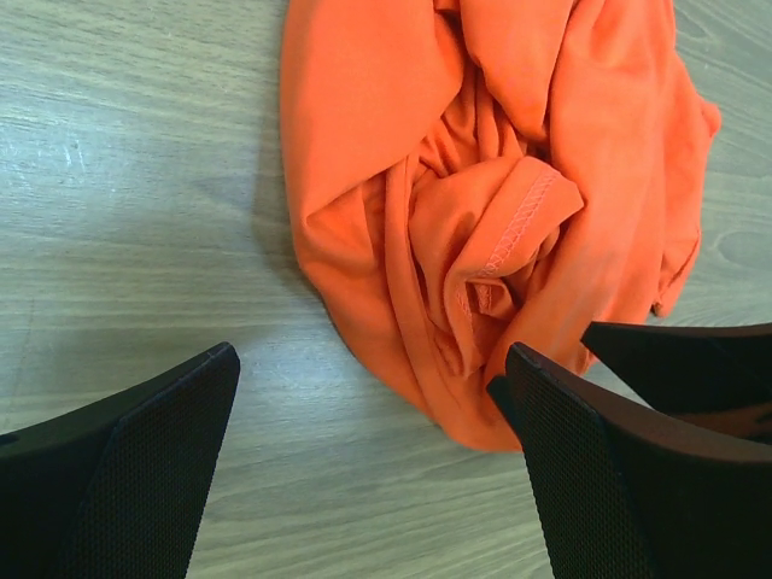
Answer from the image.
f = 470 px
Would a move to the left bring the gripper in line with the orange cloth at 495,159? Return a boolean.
False
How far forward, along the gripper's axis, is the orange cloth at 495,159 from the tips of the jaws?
8.8 centimeters.
